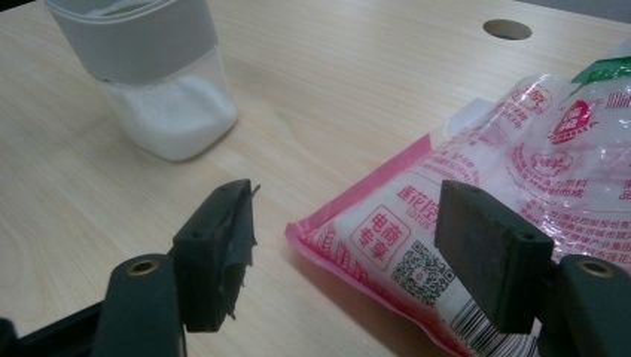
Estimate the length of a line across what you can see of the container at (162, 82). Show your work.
Real size ≈ 7.8 cm
Edges: (103, 89), (212, 19)
Apparent size = √((212 − 103)² + (89 − 19)²) = 130 px
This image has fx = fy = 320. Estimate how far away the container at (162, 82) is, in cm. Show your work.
Depth = focal length × real size ÷ apparent size = 320 × 7.8 ÷ 130 = 19.2 cm
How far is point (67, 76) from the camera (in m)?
0.317
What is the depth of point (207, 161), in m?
0.235
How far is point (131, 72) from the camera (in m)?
0.175
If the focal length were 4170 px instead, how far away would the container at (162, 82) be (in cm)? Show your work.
Depth = focal length × real size ÷ apparent size = 4170 × 7.8 ÷ 130 = 250.2 cm
